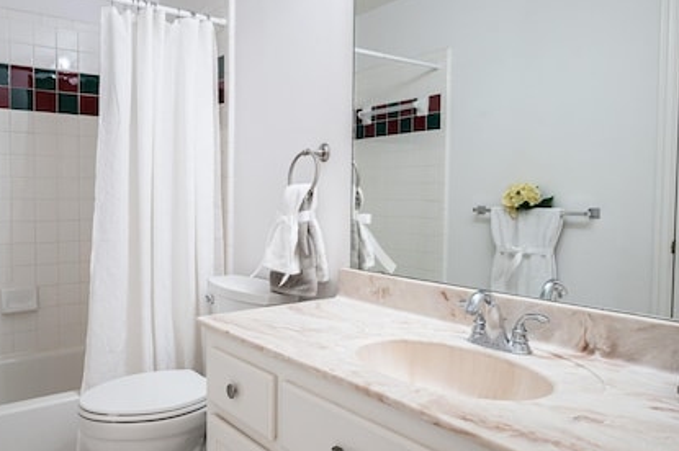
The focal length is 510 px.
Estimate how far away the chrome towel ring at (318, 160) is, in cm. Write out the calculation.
Endpoints: (330, 147), (306, 199)
Actual span ≈ 20.4 cm
Span in pixels = √((330 − 306)² + (199 − 147)²) = 57 px
Depth = focal length × actual span ÷ span in pixels = 510 × 20.4 ÷ 57 = 182.5 cm
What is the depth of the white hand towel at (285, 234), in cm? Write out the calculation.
Endpoints: (309, 182), (276, 272)
Actual span ≈ 31.2 cm
Span in pixels = √((309 − 276)² + (272 − 182)²) = 96 px
Depth = focal length × actual span ÷ span in pixels = 510 × 31.2 ÷ 96 = 165.8 cm
